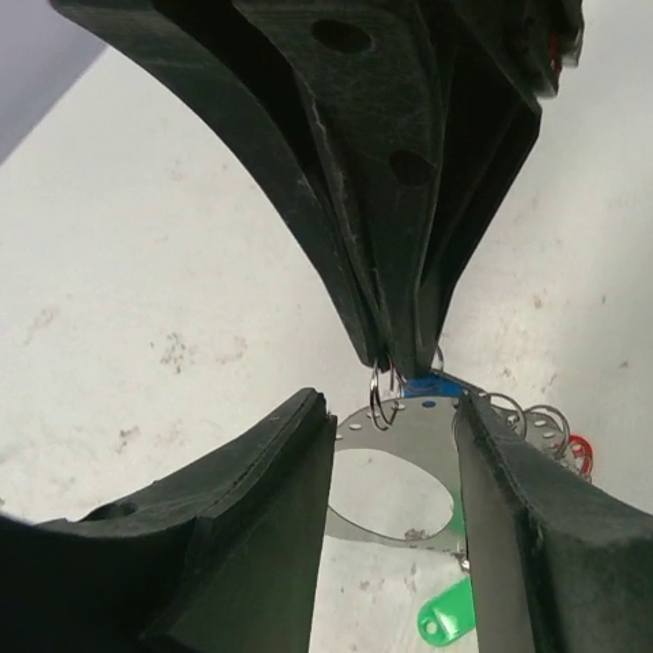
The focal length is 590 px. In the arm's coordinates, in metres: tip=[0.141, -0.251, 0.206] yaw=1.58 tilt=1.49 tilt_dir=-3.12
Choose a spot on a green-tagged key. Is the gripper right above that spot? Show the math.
Green-tagged key: pixel (448, 619)
Where the gripper would land: (421, 466)
Offset right in the image ≈ -0.014 m (measured in the arm's xy plane; from this camera angle, the point appears right of the landing spot)
Offset up in the image ≈ -0.022 m
Image right, in the arm's axes = (cos(yaw), sin(yaw)) = (cos(1.58), sin(1.58)) = (-0.009, 1.000)
Image up, in the arm's axes = (-sin(yaw), cos(yaw)) = (-1.000, -0.009)
Move = offset right × image right + offset up × image up = -0.014 × (-0.009, 1.000) + (-0.022) × (-1.000, -0.009) = (0.022, -0.014) m
Goal = tip + move = (0.141, -0.251) + (0.022, -0.014) = (0.163, -0.265) m
Distance to move = √(0.022² + (-0.014)²) = 0.026 m
Lined up (within 0.02 m)? 0.026 ≥ 0.02, so no
